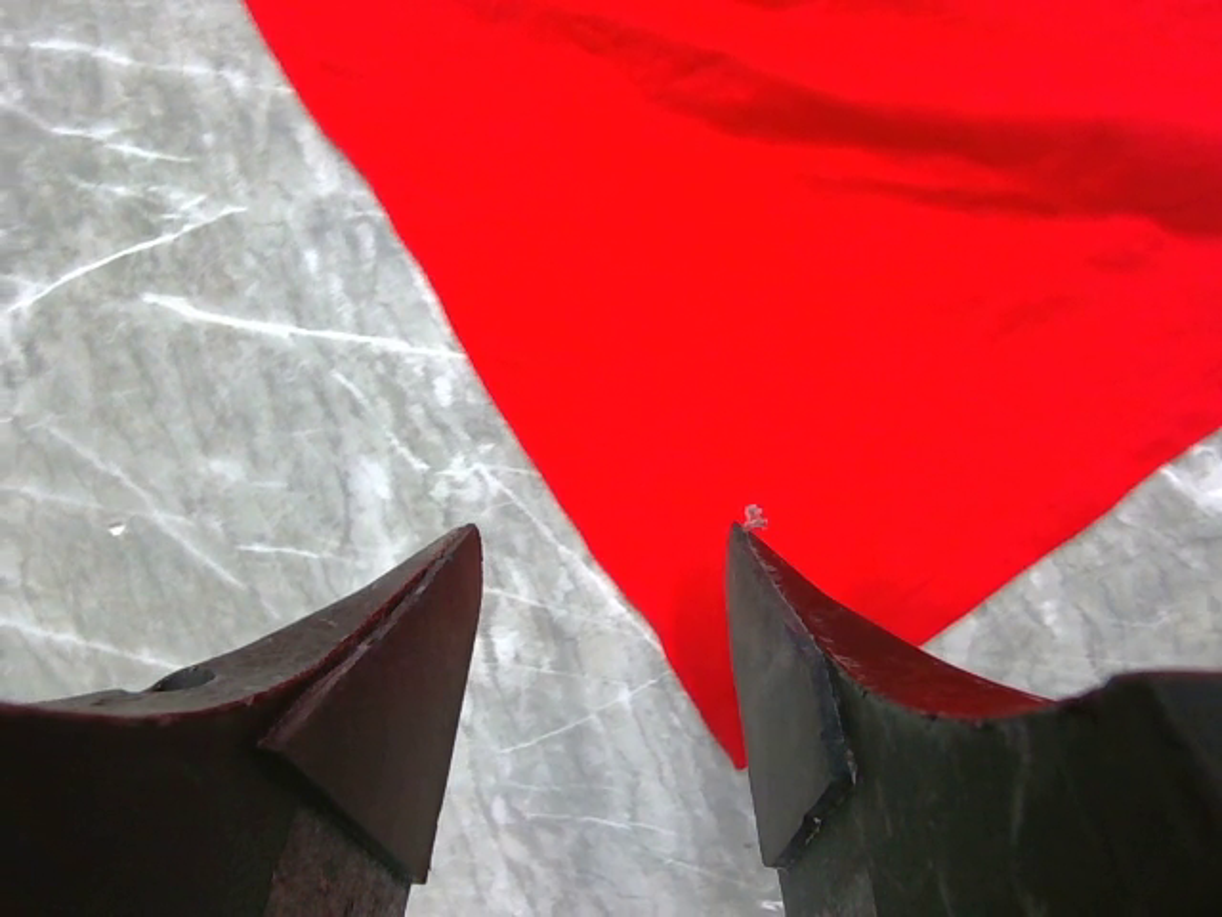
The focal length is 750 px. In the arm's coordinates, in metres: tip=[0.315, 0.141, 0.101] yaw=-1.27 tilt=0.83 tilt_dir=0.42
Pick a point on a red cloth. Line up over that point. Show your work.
Red cloth: at (863, 268)
Where the gripper would land: (650, 499)
Offset right in the image ≈ 0.065 m
Offset up in the image ≈ 0.070 m
Image right, in the arm's axes = (cos(yaw), sin(yaw)) = (cos(-1.27), sin(-1.27)) = (0.296, -0.955)
Image up, in the arm's axes = (-sin(yaw), cos(yaw)) = (0.955, 0.296)
Move = offset right × image right + offset up × image up = 0.065 × (0.296, -0.955) + 0.070 × (0.955, 0.296) = (0.086, -0.041) m
Goal = tip + move = (0.315, 0.141) + (0.086, -0.041) = (0.401, 0.100) m
Length of the move = √(0.086² + (-0.041)²) = 0.095 m
Already lined up (within 0.02 m)? 0.095 ≥ 0.02, so no
